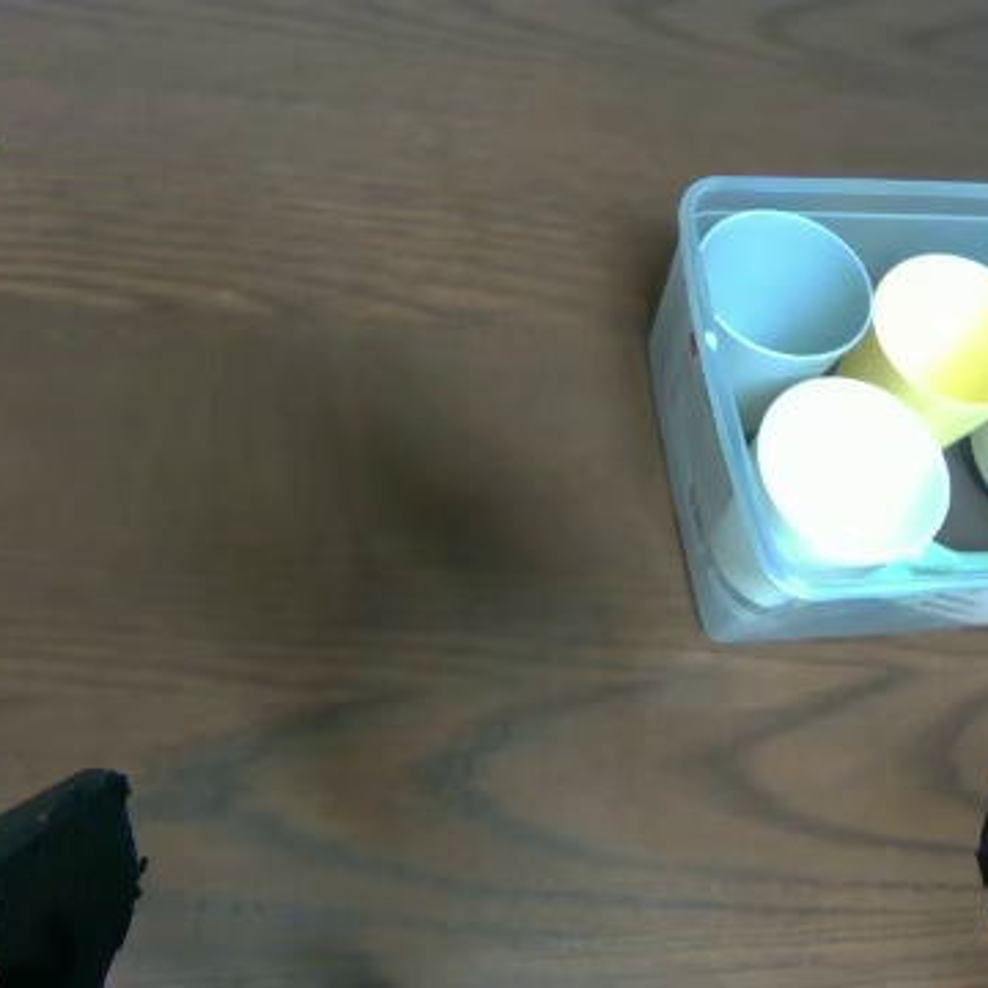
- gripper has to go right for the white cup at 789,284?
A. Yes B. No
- A
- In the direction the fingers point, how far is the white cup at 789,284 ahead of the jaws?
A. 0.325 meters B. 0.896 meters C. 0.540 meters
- A
